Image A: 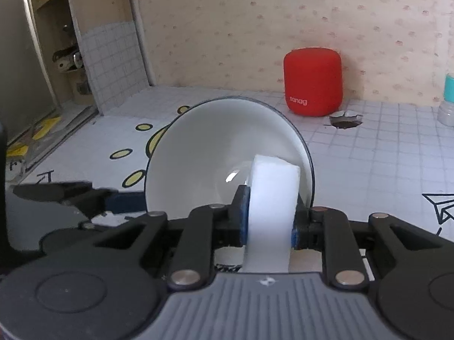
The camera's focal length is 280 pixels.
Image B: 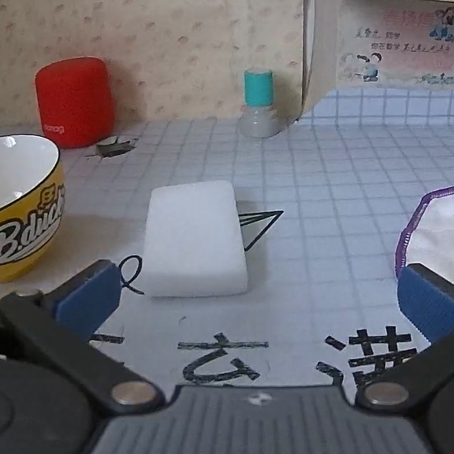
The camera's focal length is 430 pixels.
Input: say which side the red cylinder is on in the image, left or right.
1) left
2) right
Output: 1) left
